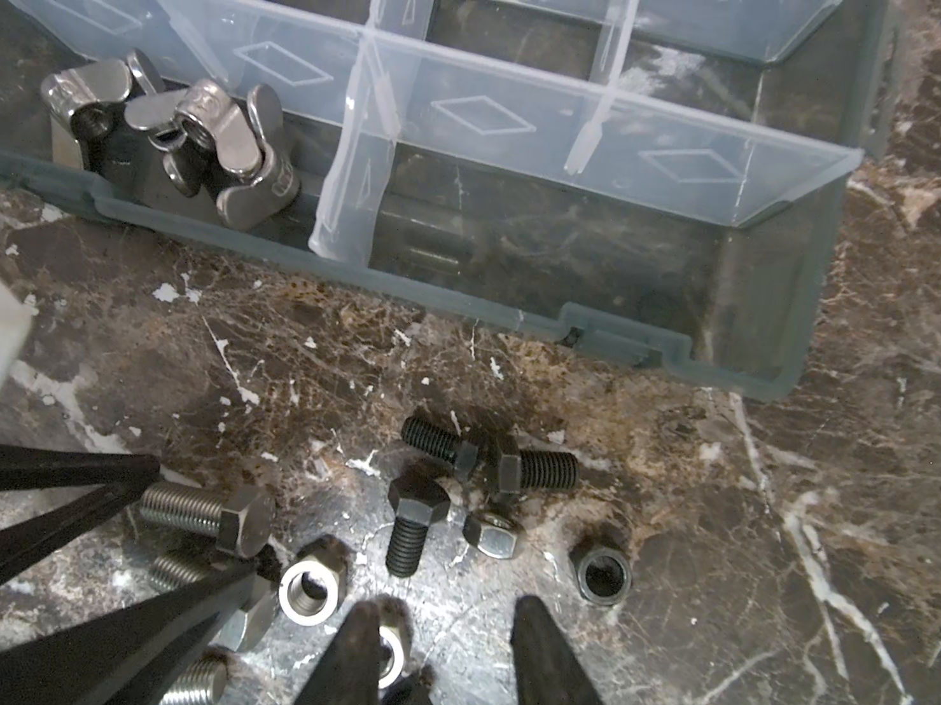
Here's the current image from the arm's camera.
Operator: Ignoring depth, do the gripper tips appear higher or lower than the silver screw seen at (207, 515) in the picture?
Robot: Lower.
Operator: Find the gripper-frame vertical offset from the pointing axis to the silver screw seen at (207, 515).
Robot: Down: 1.2 in.
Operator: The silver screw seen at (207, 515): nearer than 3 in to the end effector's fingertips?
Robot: Nope.
